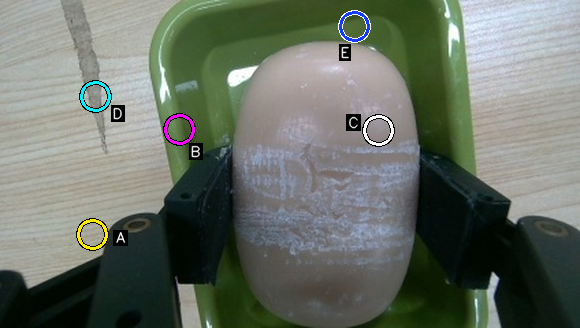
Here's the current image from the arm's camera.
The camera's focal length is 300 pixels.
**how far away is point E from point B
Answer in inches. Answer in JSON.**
{"result_in": 2.6}

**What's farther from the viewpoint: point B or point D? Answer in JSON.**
{"result": "point D"}

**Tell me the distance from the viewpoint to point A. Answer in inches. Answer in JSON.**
{"result_in": 5.3}

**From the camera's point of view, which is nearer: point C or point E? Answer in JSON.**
{"result": "point C"}

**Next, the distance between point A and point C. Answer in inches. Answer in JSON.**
{"result_in": 5.3}

